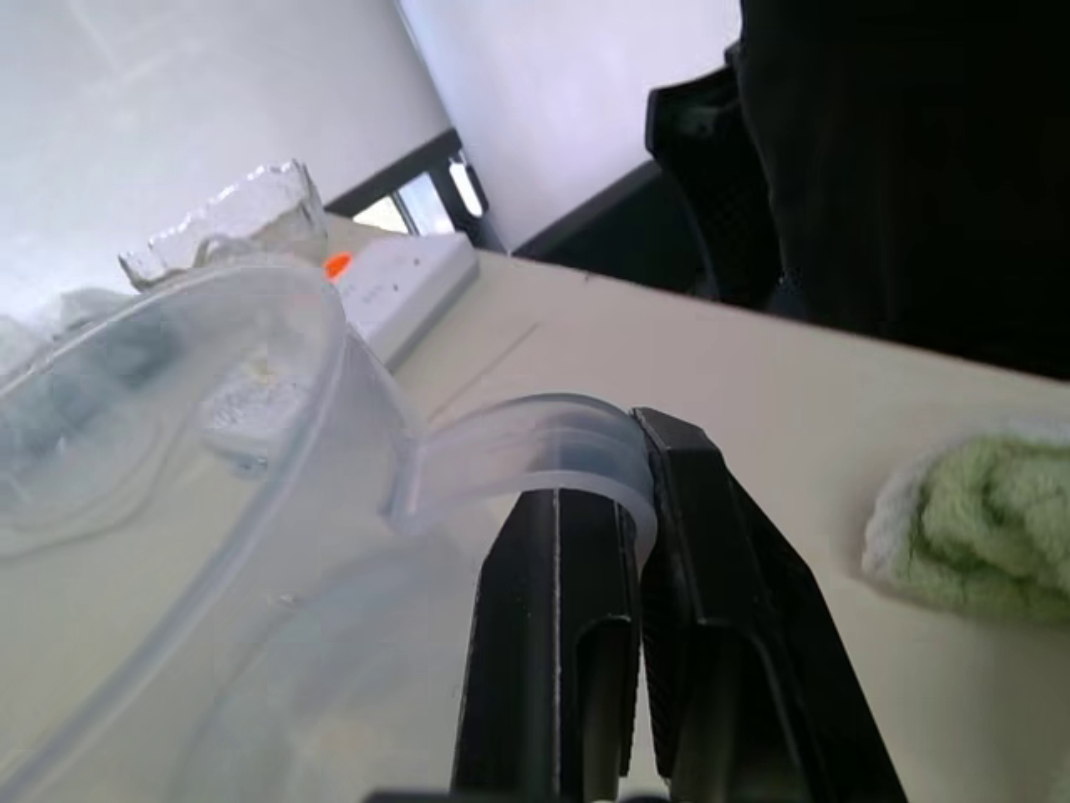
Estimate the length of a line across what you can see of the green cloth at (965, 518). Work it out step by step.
Real size: about 4.2 cm
Opposite edges: (965, 440), (965, 614)
Apparent size = 614 - 440 = 174 px
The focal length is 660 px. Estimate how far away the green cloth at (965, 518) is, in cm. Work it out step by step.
Depth = focal length * real size / apparent size = 660 * 4.2 / 174 = 15.9 cm
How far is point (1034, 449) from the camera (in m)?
0.152
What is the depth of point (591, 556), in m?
0.064
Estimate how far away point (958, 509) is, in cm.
15.9
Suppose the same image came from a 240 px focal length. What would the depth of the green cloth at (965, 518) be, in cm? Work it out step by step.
Depth = focal length * real size / apparent size = 240 * 4.2 / 174 = 5.8 cm
